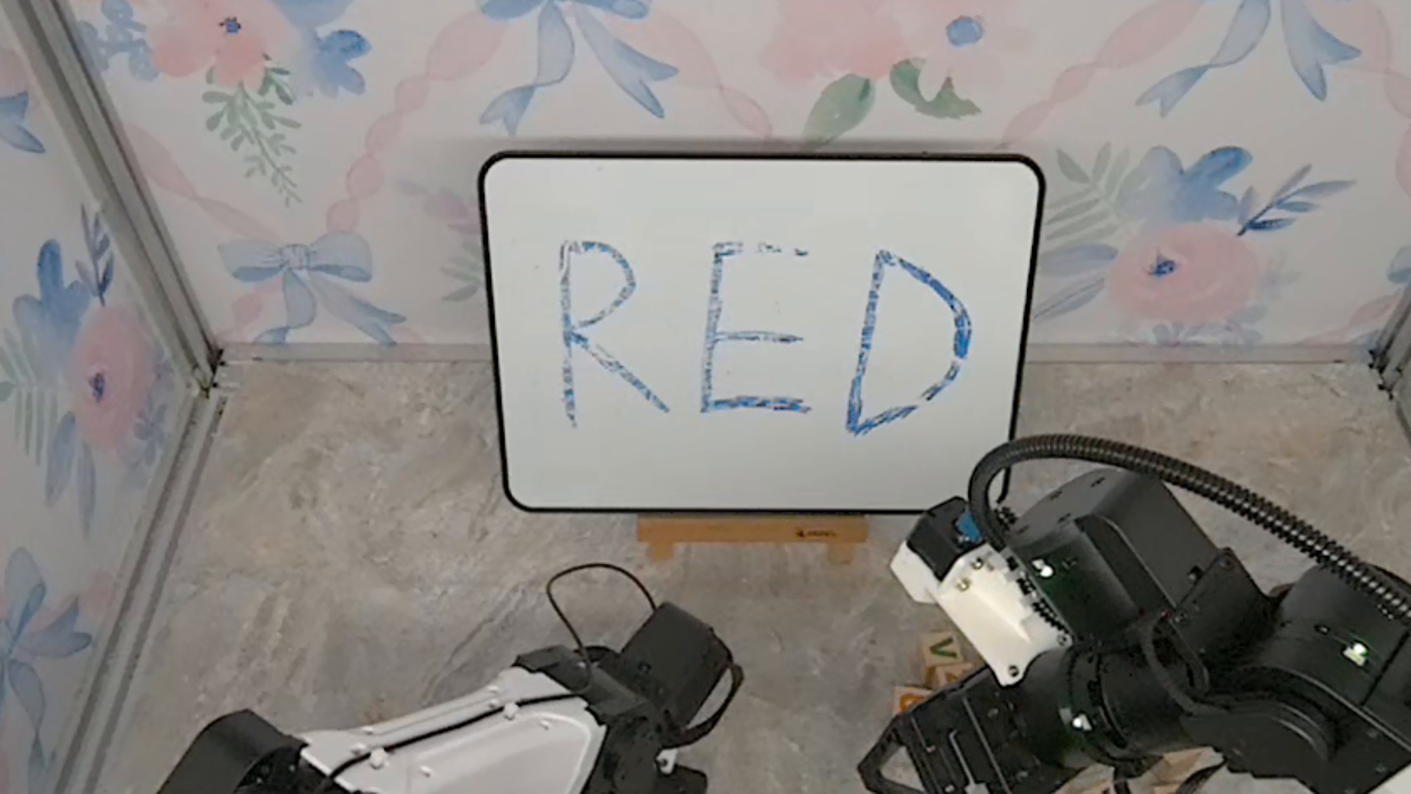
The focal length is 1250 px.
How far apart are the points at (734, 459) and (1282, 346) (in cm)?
62.1
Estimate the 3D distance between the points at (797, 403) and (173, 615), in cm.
55.0
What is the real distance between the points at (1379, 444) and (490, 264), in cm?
83.4
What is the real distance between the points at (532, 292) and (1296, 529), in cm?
64.1
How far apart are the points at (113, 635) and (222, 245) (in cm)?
36.9
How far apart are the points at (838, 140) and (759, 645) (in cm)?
44.1
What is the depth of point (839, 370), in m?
0.998
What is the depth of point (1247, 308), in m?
1.239
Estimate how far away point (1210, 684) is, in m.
0.498
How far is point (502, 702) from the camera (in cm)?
61.3
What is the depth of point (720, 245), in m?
0.950
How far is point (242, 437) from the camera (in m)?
1.178
